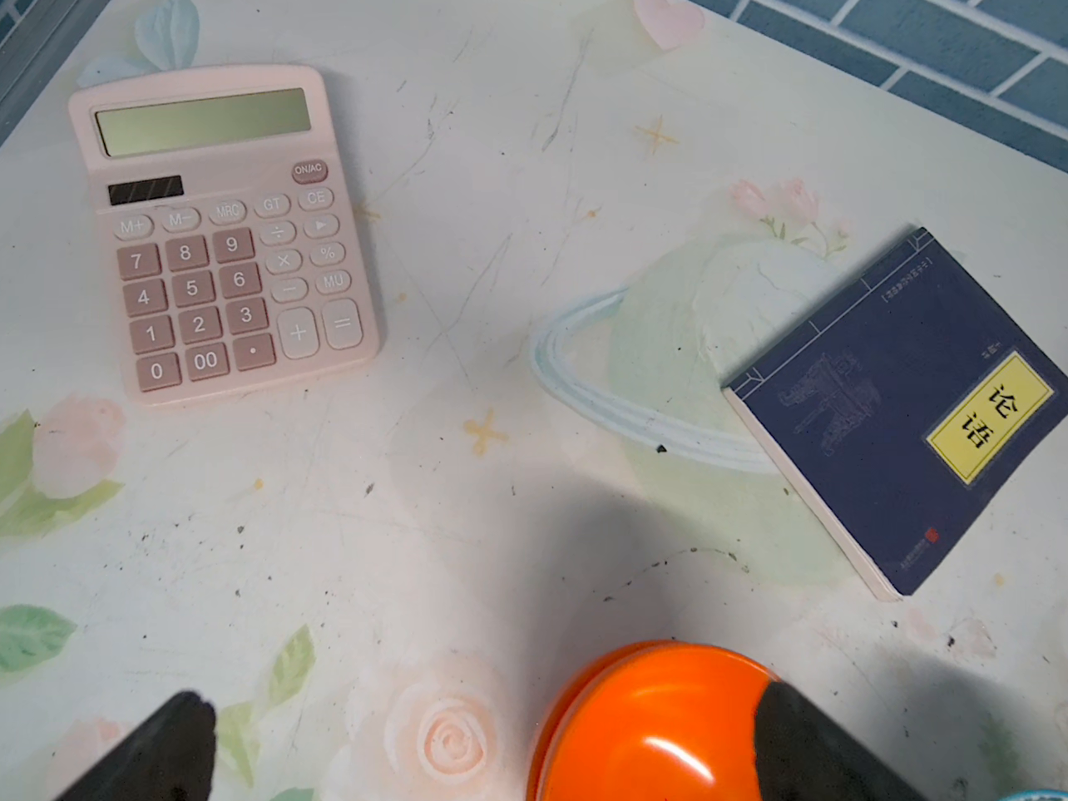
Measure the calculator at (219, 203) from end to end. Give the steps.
True size ≈ 14.7 cm
Endpoints: (192, 68), (258, 388)
Size in the image = sqrt((258 - 192)^2 + (388 - 68)^2) = 327 px
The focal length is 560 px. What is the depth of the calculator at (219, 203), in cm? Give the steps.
Depth = focal length * true size / size in the image = 560 * 14.7 / 327 = 25.2 cm
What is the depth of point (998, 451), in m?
0.318
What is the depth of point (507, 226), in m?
0.320
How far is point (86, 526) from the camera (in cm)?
24.7
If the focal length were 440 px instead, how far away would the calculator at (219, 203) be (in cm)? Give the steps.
Depth = focal length * true size / size in the image = 440 * 14.7 / 327 = 19.8 cm
